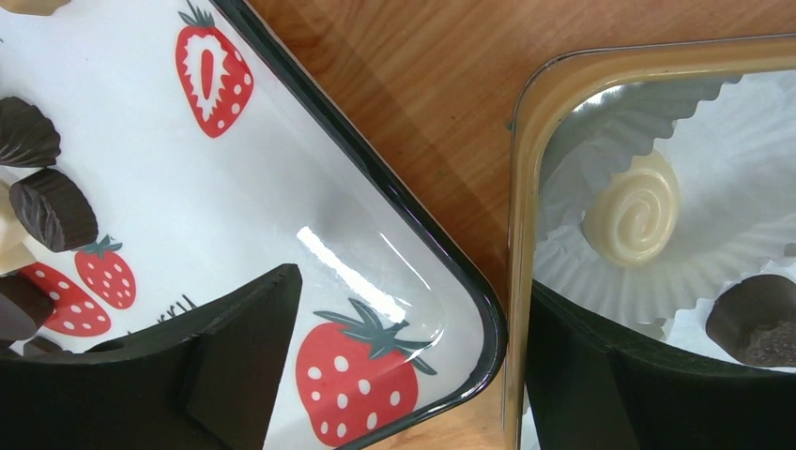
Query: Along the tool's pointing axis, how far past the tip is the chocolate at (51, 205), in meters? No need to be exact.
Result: Approximately 0.03 meters
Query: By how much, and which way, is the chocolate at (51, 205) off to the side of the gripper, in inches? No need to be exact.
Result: Left: 6 inches
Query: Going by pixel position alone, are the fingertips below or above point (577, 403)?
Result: Above
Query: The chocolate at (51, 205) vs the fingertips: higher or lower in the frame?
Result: Higher
